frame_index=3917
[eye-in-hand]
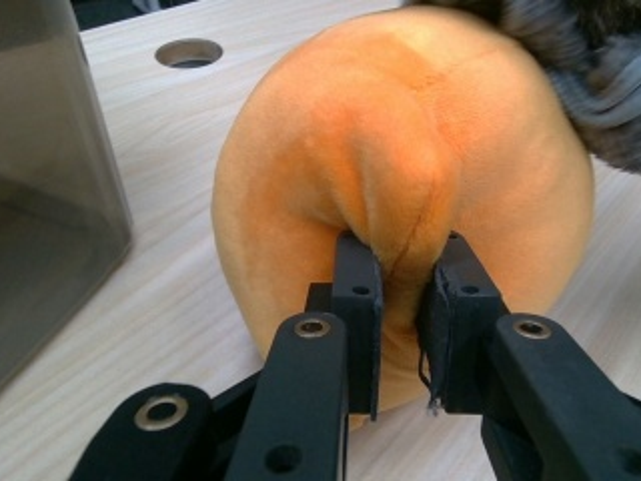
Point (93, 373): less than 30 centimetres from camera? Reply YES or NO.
YES
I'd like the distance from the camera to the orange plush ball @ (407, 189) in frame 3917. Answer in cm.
7.9 centimetres
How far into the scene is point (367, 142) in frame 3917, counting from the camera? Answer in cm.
7.9 centimetres
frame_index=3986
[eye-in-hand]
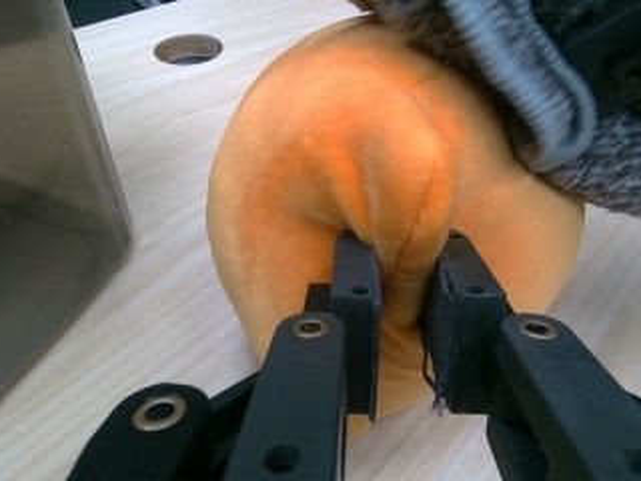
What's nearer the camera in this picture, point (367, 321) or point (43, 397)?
point (367, 321)
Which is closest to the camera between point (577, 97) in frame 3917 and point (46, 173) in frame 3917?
point (577, 97) in frame 3917
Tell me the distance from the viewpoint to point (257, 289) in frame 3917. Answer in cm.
11.5 centimetres
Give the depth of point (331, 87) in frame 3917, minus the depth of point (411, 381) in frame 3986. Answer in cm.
-2.5 centimetres
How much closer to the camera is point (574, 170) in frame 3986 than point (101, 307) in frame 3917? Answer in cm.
8.7 centimetres
